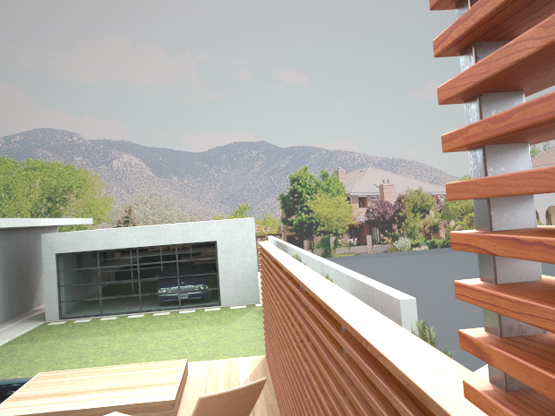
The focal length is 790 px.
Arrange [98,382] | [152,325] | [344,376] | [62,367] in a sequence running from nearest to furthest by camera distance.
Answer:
[344,376]
[98,382]
[62,367]
[152,325]

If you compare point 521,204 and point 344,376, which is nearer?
point 521,204

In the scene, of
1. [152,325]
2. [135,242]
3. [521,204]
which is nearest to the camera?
[521,204]

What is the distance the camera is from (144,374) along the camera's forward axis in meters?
10.3

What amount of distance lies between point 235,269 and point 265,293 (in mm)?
15614

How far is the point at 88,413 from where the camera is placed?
863cm

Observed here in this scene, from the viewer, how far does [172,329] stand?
69.4 ft

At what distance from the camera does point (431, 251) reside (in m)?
53.7

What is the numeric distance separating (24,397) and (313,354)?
6.31 meters

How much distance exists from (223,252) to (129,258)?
3.03 m

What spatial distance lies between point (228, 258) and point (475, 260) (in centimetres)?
2090

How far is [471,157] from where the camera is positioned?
1341mm

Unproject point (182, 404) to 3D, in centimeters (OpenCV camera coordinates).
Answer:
(-111, 230, 950)

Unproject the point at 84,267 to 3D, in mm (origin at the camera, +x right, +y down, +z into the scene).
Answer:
(-6185, 1907, 25875)

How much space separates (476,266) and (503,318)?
3935 centimetres

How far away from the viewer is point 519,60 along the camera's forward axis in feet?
3.26

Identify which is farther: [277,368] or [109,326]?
[109,326]

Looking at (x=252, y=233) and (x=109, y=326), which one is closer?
(x=109, y=326)

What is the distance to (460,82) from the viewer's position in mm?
1247

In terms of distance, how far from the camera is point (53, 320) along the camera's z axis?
25662mm

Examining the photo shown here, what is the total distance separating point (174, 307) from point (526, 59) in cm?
2554

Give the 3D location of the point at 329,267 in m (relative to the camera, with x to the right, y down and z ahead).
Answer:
(0.99, 1.12, 14.96)

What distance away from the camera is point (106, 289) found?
25911mm
